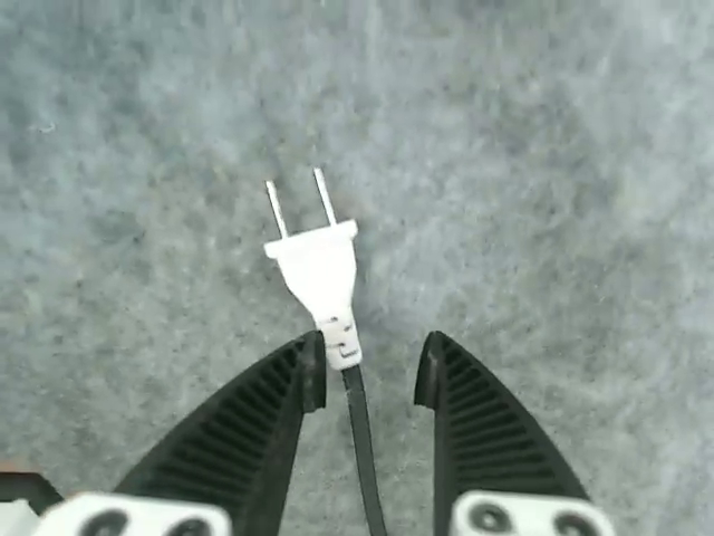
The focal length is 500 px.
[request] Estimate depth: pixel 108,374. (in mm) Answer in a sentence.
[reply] I'd say 141 mm.
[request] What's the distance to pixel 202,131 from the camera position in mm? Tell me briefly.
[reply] About 126 mm from the camera.
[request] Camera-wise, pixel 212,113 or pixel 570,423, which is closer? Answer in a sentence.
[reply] Pixel 212,113 is the nearer one.
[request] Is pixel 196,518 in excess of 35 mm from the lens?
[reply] Yes.
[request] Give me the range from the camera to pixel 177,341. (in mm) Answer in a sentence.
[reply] Pixel 177,341 sits about 141 mm away.
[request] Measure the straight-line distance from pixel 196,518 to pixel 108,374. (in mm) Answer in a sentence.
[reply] They're about 85 mm apart.
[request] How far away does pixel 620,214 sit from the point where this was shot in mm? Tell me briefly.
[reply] About 149 mm from the camera.
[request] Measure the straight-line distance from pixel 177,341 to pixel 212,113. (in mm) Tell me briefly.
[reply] Roughly 63 mm.
